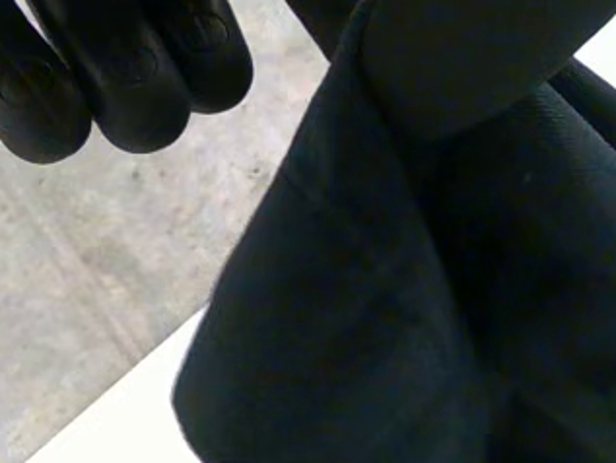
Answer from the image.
closer to viewer the spot at pixel [230, 127] vs the spot at pixel [10, 257] = the spot at pixel [10, 257]
